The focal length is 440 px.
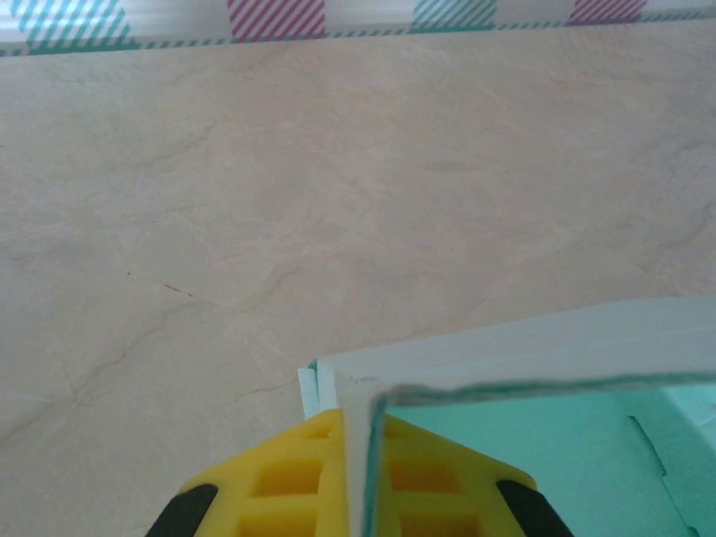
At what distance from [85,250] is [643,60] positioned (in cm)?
48.7

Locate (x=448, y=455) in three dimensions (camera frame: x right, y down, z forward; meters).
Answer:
(0.016, 0.030, 0.070)

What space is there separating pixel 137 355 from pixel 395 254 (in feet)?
0.478

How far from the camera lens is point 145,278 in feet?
0.779

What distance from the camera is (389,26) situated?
1.404 ft

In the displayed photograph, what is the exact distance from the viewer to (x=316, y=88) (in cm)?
35.1

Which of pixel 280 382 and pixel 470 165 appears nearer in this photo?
pixel 280 382

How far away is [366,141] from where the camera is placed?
31.5cm

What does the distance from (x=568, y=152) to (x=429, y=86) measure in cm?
12.3

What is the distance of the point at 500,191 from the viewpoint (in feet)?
0.955

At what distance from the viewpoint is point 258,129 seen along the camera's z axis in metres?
0.317

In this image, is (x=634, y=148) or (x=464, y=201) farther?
(x=634, y=148)

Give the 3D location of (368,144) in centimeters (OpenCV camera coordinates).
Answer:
(1.2, -8.9, 31.3)

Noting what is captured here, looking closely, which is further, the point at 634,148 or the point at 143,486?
the point at 634,148

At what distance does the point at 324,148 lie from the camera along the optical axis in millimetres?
308

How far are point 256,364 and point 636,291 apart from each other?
0.701 ft

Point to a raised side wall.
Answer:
(360, 448)

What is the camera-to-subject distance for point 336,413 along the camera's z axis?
0.286 ft
